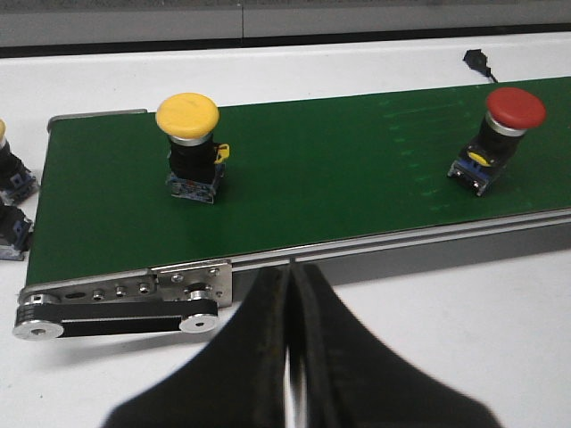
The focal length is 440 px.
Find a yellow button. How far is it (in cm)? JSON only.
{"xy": [187, 115], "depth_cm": 27.0}
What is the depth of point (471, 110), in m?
0.414
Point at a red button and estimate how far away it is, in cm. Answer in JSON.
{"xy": [512, 106], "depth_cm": 30.2}
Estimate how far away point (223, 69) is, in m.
0.530
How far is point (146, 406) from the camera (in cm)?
5.6
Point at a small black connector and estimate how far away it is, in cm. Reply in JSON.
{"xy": [475, 57], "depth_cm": 57.2}
